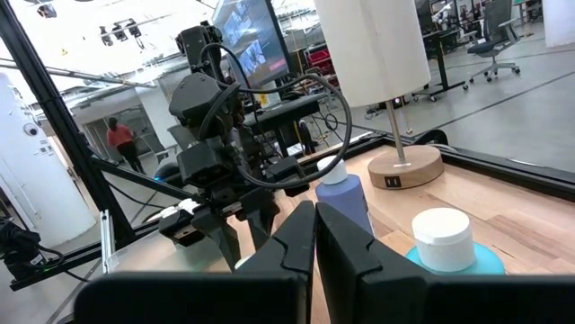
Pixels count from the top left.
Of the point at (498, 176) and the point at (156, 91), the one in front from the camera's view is the point at (498, 176).
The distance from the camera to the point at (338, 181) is 34 centimeters.
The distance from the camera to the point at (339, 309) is 7 centimeters.
